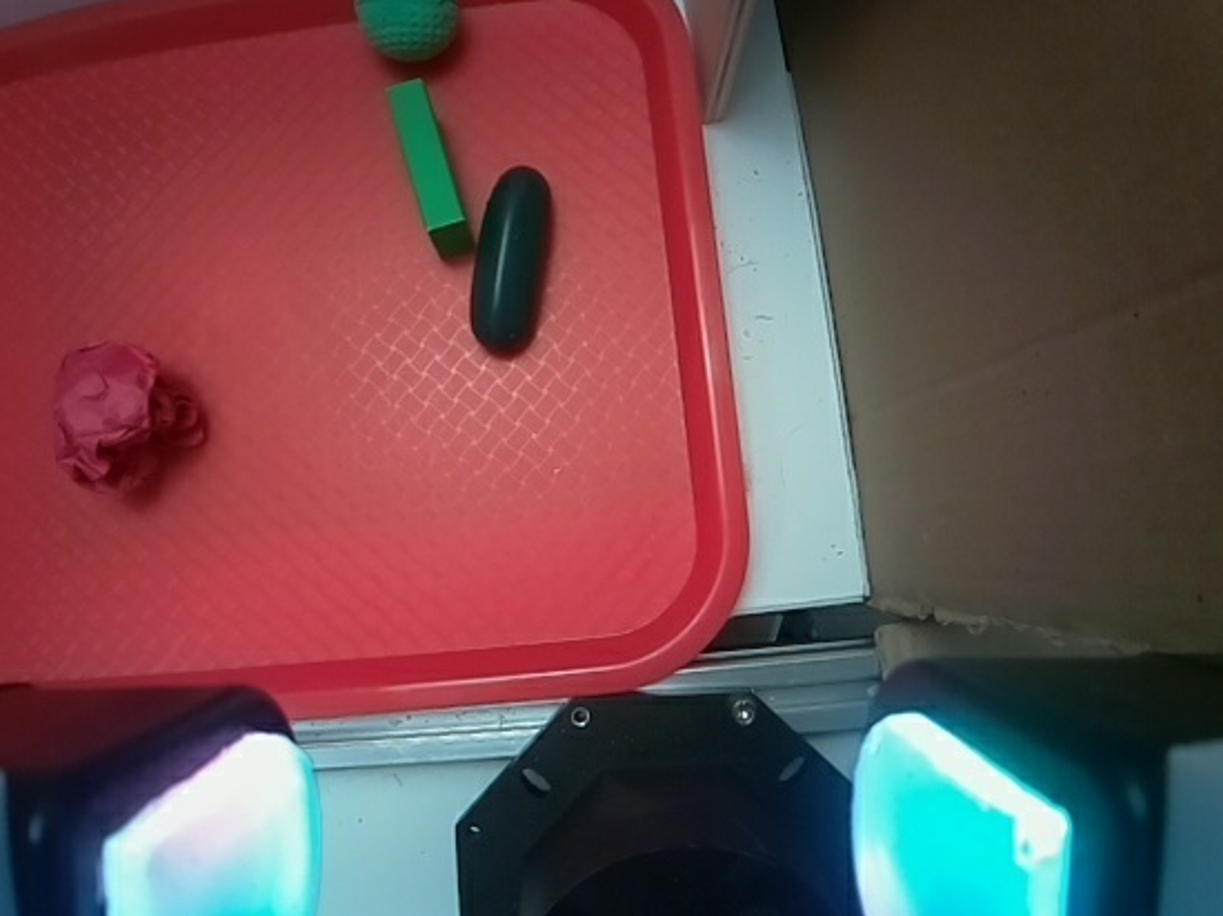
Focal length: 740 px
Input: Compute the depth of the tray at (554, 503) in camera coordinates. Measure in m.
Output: 0.293
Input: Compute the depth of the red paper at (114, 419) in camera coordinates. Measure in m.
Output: 0.267
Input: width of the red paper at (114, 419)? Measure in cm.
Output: 5.5
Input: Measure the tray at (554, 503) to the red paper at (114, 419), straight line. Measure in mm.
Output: 169
